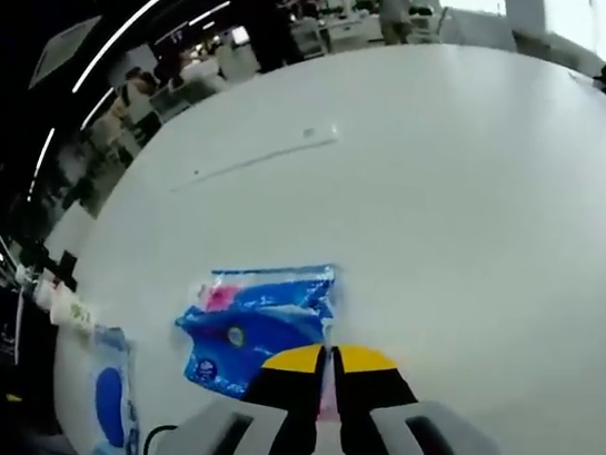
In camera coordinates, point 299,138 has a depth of 32.7 cm.
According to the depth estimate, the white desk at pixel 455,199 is 18.1 cm from the camera.
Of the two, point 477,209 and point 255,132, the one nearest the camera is point 477,209.
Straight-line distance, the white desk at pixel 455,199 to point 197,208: 31.5 cm.
